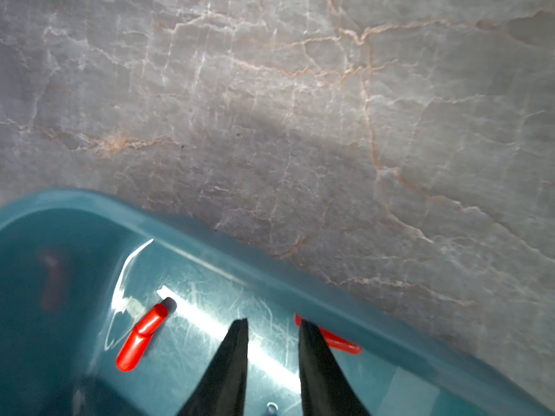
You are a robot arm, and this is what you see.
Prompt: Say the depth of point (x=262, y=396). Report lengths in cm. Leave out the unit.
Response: 12.6

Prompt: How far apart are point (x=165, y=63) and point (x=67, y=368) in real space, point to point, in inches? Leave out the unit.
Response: 6.6

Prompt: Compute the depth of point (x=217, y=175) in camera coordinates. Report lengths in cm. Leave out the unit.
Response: 13.1

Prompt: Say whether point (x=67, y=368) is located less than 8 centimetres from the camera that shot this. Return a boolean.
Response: False

